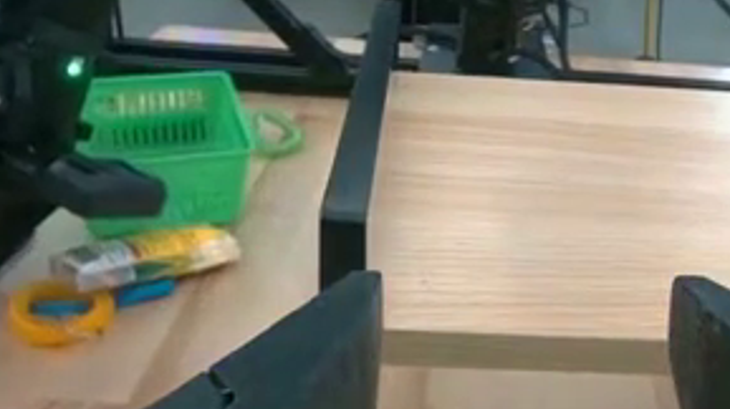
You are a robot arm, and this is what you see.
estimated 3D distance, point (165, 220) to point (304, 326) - 44.3 cm
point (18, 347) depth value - 43.8 cm
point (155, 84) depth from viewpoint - 61.9 cm
